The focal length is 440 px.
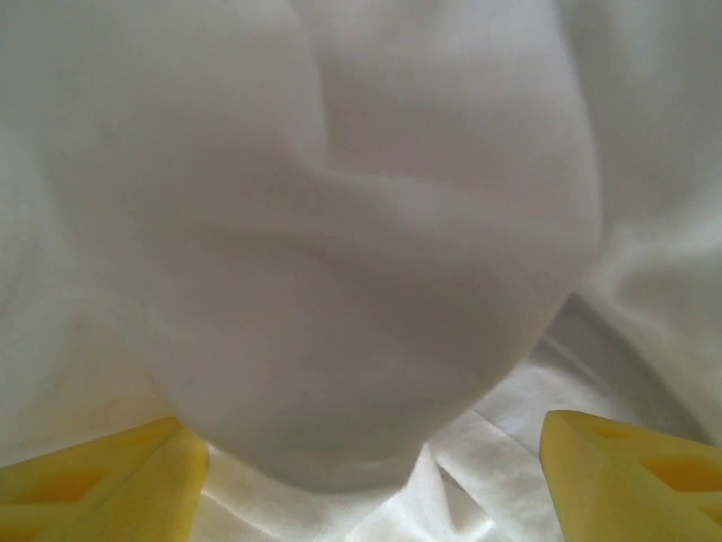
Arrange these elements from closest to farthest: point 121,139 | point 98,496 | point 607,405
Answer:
point 98,496 → point 121,139 → point 607,405

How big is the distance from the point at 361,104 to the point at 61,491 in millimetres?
89

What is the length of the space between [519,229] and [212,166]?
6.7 cm

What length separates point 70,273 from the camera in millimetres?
97

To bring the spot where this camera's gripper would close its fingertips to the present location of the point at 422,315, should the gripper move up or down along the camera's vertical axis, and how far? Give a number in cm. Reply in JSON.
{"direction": "up", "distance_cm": 2.4}

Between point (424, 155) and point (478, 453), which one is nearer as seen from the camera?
point (424, 155)

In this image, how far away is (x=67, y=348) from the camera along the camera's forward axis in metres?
0.102

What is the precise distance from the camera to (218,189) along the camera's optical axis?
9.1 cm

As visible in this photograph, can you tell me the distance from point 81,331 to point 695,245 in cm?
14.3

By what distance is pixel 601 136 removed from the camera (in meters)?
0.097

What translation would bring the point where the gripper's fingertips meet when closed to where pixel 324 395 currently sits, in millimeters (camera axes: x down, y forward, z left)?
(-7, 4, 11)

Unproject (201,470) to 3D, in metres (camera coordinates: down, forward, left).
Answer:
(0.043, 0.094, 0.035)

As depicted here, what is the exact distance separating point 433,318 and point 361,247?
0.024 metres

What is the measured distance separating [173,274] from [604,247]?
3.92 inches

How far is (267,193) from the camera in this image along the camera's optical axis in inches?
3.60

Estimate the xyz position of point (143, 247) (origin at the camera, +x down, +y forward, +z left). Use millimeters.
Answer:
(-5, 95, 48)

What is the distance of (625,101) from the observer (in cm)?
9.4

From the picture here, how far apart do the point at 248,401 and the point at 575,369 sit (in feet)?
0.270

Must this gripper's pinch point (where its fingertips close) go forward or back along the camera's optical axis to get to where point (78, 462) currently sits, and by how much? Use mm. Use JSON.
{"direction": "back", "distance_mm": 22}

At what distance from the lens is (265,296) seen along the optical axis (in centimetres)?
9.5

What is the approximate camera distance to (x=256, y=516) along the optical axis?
0.110m

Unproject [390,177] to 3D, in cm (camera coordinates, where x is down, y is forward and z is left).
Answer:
(-2.0, 9.4, -0.6)

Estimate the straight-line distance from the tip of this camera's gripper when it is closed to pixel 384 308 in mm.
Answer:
27

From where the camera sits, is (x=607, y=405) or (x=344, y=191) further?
(x=607, y=405)

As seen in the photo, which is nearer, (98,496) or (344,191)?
(98,496)

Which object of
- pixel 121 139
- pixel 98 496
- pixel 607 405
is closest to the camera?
pixel 98 496

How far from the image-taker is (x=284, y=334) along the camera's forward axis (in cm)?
9.5
